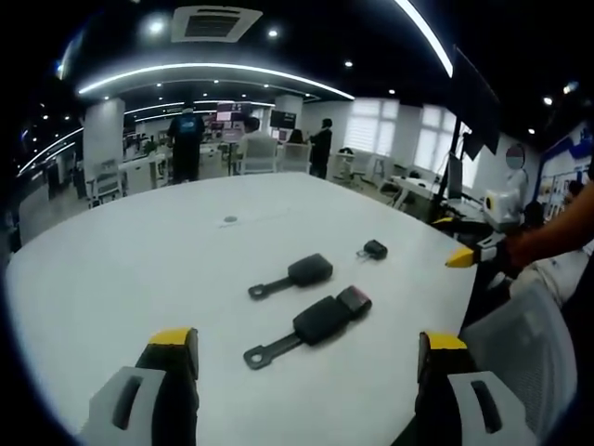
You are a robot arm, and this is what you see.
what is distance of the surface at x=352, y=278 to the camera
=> about 38.6 centimetres
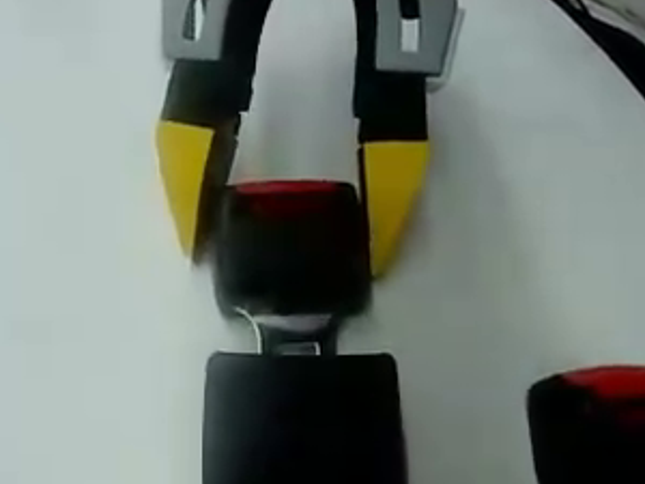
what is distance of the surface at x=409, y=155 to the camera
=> about 14.8 centimetres
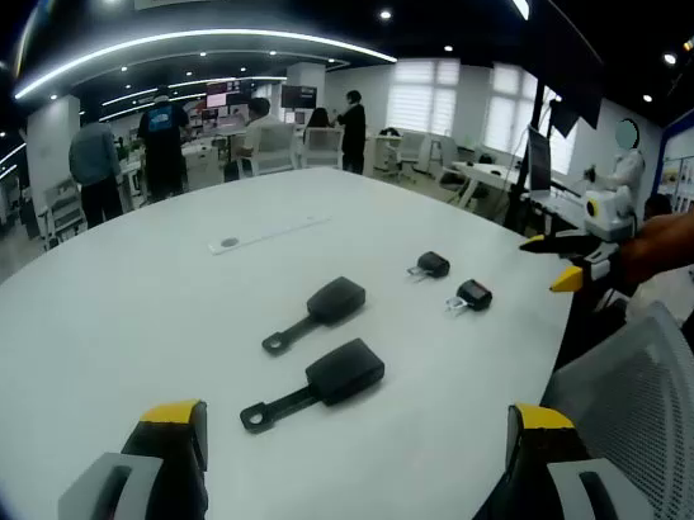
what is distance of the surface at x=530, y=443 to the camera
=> about 5.8 centimetres
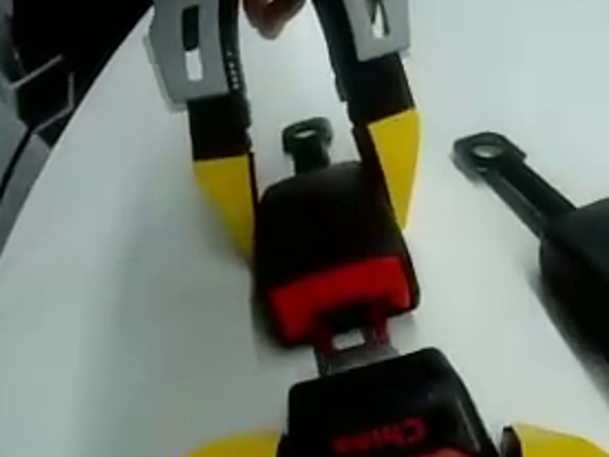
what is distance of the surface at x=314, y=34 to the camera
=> about 41.5 centimetres
